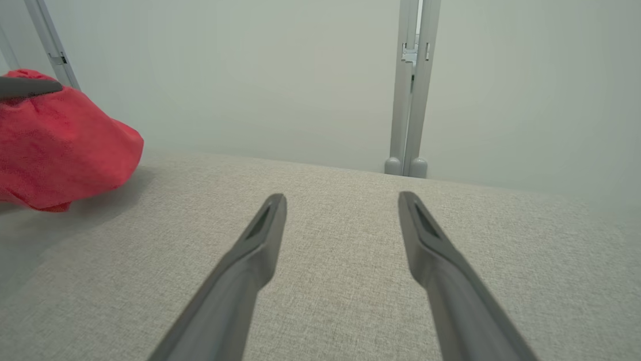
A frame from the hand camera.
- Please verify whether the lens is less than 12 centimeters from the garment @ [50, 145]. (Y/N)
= N
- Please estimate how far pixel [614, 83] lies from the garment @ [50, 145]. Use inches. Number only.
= 33.5
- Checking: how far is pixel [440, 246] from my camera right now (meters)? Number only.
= 0.081
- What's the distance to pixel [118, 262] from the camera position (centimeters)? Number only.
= 24.7
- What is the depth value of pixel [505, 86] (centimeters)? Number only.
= 55.0
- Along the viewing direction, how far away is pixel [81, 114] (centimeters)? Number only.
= 28.0
